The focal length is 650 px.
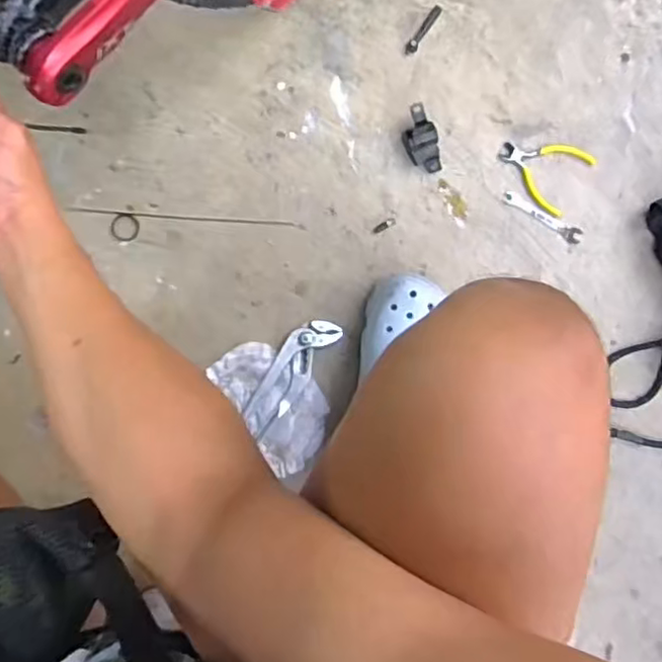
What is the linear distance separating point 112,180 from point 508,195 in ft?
1.641

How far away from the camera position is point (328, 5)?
2.748 feet

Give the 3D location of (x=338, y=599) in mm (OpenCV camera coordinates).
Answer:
(4, 117, 281)

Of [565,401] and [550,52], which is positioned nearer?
[565,401]

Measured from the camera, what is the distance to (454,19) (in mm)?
838

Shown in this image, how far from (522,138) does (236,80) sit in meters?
0.377

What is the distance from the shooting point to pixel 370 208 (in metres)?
0.828

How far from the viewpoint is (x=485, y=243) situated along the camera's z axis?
0.822 meters

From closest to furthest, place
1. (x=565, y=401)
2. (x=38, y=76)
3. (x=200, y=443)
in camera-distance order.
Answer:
1. (x=565, y=401)
2. (x=200, y=443)
3. (x=38, y=76)

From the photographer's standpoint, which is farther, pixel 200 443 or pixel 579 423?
pixel 200 443

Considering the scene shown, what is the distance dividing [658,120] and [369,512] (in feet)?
2.528

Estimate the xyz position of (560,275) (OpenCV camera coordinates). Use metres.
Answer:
(0.300, -0.072, 0.829)

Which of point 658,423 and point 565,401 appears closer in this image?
point 565,401

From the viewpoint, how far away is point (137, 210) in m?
0.812

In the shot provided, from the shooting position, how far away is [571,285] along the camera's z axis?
2.729ft

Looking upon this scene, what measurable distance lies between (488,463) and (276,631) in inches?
4.68

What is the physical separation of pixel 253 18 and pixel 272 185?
21.6 cm

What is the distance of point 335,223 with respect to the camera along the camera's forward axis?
81.9cm

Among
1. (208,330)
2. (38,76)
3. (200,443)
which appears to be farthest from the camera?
(208,330)

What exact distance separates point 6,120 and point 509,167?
587 mm

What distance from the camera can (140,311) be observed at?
32.45 inches

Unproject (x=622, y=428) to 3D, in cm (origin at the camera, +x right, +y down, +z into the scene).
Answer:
(38.2, 12.8, 82.8)

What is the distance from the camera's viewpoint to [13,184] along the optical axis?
19.24 inches
